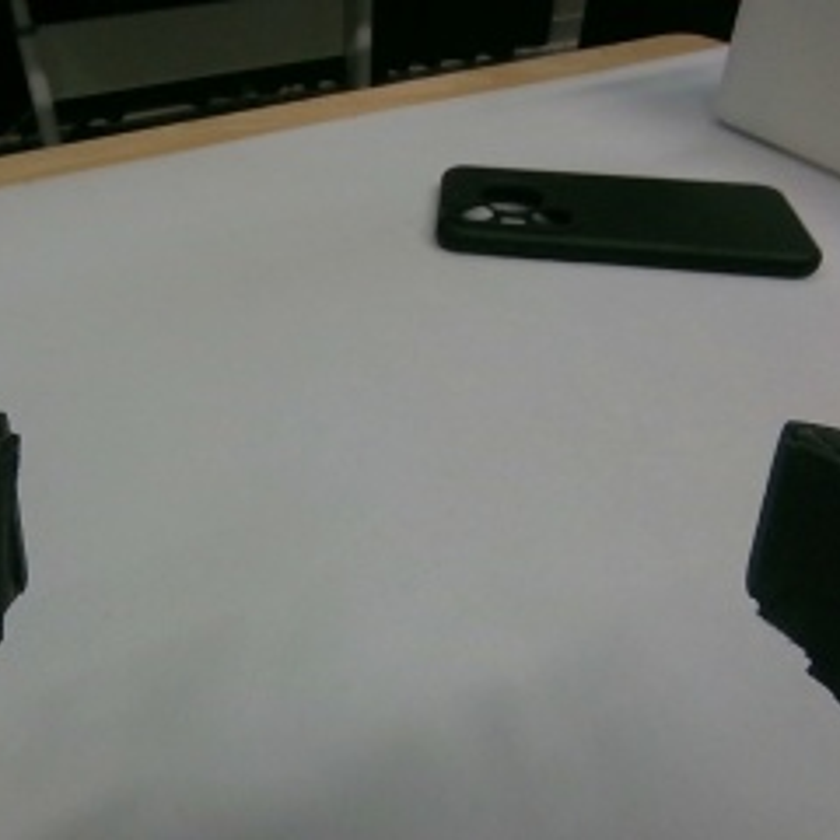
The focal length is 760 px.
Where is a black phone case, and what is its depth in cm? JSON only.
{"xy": [698, 225], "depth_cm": 33.8}
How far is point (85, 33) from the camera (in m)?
1.551
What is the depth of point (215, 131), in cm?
50.7
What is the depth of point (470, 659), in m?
0.189
